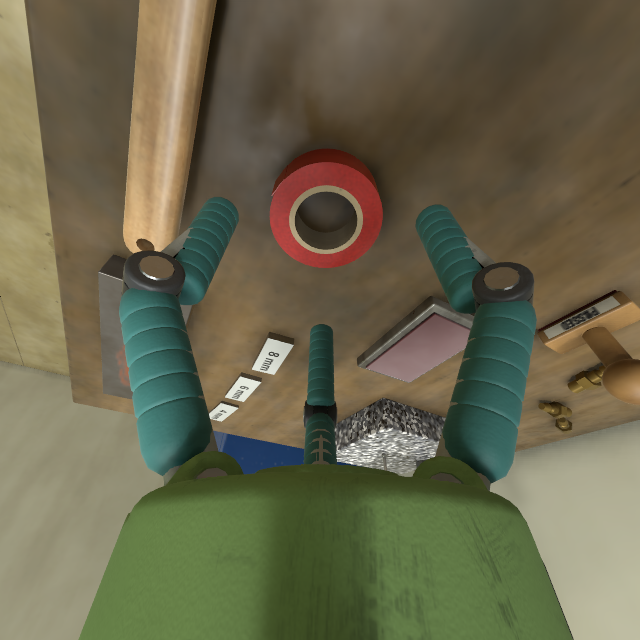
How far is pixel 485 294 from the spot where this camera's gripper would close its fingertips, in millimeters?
71

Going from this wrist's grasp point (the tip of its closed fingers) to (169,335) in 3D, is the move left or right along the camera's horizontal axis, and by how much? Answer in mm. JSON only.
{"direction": "left", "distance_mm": 38}

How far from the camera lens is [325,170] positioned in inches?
5.24

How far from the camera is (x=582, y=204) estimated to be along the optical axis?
0.163 meters

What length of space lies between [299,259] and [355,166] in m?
0.060

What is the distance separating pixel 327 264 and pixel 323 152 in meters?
0.061

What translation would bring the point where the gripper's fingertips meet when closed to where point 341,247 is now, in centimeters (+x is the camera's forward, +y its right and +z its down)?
(3.7, 1.0, -2.1)

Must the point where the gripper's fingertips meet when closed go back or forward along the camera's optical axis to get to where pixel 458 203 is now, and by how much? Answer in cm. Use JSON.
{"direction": "forward", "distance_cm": 3.6}

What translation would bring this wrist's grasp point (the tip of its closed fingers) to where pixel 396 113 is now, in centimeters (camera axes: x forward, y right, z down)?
(0.4, 3.4, -7.6)

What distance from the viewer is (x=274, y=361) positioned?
279 mm

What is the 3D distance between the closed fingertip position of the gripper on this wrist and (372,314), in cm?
11.8

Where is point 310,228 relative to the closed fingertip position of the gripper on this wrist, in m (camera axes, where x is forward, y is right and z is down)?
(0.049, -0.008, -0.036)

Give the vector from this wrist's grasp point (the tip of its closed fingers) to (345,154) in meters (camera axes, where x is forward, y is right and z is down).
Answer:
(0.013, 0.011, -0.062)

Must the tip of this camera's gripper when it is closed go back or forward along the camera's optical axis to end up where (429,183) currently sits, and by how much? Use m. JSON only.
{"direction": "forward", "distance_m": 0.027}

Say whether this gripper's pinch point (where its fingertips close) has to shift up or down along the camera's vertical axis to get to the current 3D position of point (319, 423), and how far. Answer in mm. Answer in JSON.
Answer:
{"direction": "down", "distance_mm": 70}

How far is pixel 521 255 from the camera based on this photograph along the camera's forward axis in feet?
0.625

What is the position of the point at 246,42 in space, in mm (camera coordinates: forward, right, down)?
(114, -30, -114)

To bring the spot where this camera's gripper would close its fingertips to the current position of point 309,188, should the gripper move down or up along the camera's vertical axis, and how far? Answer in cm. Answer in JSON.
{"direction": "up", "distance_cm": 4.4}

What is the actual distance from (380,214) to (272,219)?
0.059 m

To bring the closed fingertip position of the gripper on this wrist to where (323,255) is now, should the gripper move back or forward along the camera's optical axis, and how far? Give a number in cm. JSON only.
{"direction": "forward", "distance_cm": 4.2}
